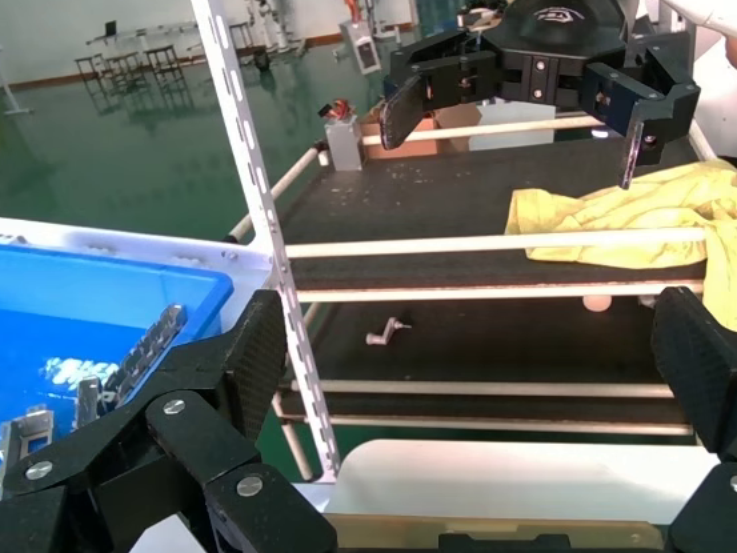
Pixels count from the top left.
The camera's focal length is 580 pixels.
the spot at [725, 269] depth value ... 976 millimeters
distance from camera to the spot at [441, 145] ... 1803 millimeters
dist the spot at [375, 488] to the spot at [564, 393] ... 730 millimeters
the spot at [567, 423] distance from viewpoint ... 1266 millimeters
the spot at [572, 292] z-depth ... 1100 millimeters
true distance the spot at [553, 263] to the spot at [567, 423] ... 387 millimeters
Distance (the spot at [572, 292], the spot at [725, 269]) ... 276 millimeters
